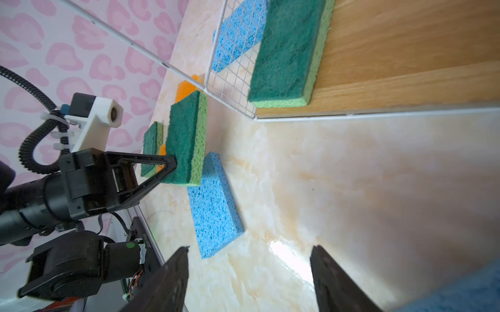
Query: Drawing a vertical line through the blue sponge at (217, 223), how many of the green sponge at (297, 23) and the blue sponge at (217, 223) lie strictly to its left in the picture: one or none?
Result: None
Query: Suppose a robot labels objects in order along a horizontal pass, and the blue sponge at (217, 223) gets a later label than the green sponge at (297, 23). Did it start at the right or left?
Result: Right
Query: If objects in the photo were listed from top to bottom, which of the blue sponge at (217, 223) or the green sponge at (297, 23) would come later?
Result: The blue sponge
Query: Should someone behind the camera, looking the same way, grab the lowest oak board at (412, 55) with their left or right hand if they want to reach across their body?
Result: Left
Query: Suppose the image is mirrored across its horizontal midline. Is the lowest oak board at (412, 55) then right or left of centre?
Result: Right
